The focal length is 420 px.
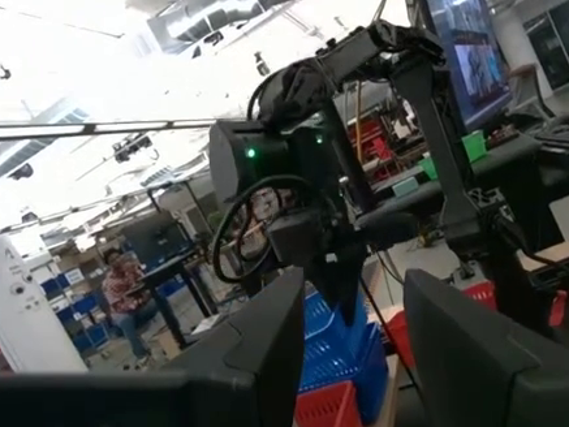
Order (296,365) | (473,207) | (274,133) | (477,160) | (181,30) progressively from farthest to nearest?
(181,30), (477,160), (473,207), (274,133), (296,365)

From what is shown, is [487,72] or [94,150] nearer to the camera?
[487,72]

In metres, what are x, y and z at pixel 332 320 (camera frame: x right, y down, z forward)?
(0.050, 0.111, 0.433)

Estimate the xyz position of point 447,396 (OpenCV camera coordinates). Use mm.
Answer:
(31, 35, 77)

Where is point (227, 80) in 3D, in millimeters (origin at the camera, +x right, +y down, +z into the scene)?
(-573, -1353, 4319)

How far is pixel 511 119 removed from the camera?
1.24 meters

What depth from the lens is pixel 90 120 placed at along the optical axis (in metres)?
3.78

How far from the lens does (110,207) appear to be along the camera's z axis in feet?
14.60

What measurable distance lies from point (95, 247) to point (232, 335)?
4.70 m

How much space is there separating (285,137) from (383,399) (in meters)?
0.31

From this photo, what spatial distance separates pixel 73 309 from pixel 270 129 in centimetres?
439.5

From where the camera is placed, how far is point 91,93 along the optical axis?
373.0cm

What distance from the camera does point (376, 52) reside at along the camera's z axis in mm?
512

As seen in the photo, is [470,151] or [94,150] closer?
[470,151]

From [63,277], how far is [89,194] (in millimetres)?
852

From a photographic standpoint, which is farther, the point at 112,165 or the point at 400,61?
the point at 112,165

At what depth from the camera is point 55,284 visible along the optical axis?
421.4cm

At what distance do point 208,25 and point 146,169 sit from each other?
1717 mm

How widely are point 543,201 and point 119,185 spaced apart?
4.27 m

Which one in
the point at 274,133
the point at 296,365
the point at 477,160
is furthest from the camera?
the point at 477,160

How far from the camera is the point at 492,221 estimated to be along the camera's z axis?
550mm

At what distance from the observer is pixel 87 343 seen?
164.79 inches

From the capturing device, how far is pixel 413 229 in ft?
1.29
